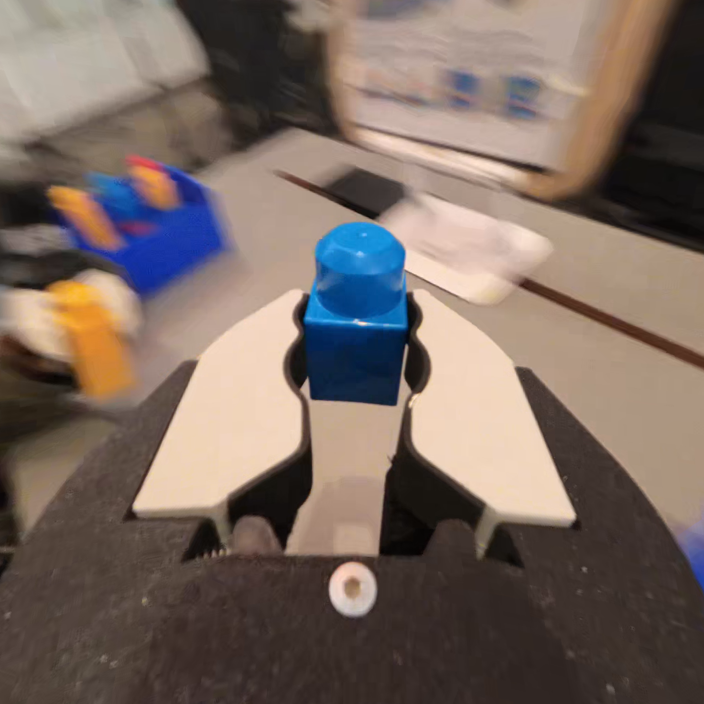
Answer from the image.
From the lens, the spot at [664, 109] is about 87.5 cm away.
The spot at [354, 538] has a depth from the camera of 34.5 cm.
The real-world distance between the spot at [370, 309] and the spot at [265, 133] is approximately 300.8 cm.
